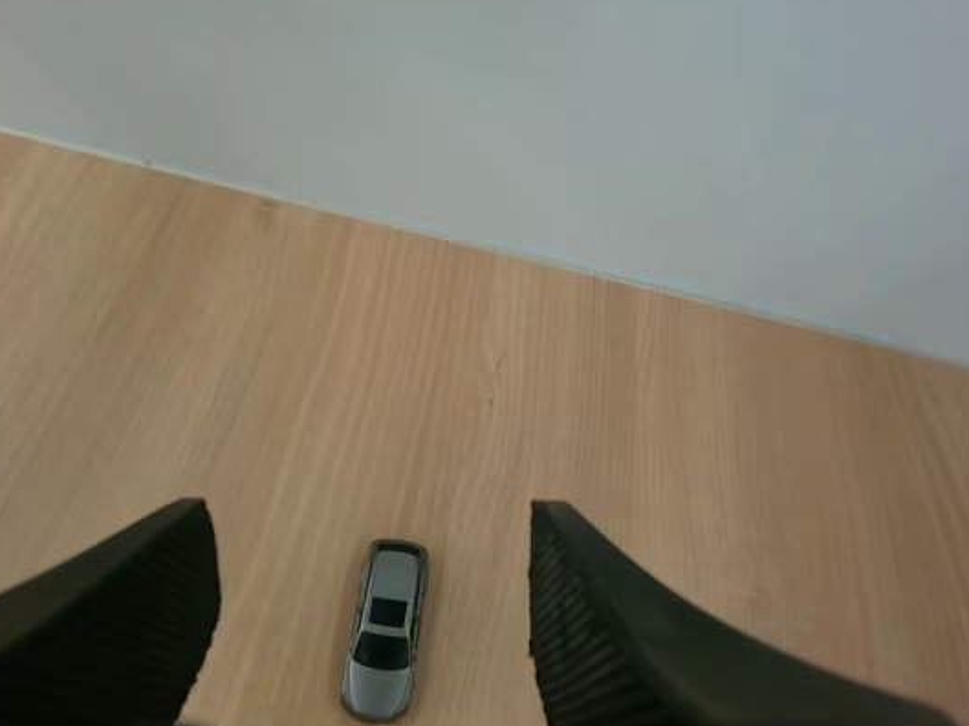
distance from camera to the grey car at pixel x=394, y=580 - 0.28 m
